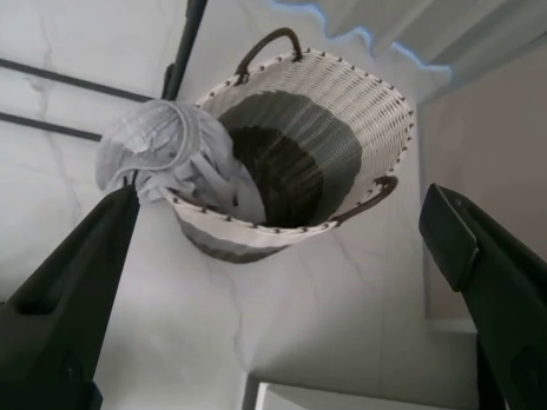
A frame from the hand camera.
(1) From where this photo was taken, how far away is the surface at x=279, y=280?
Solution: About 107.3 cm.
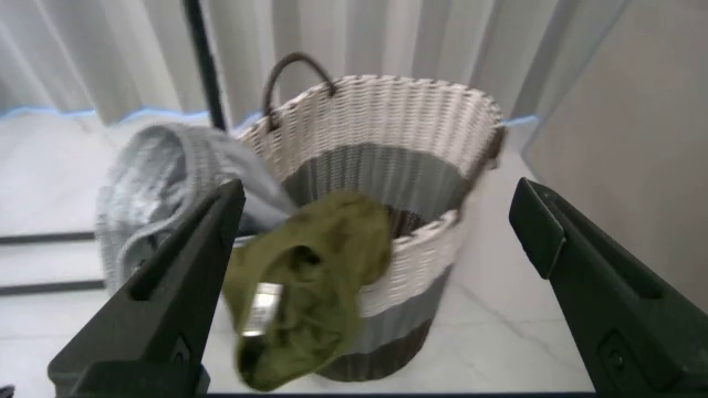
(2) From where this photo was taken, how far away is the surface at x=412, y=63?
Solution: About 112.8 cm.
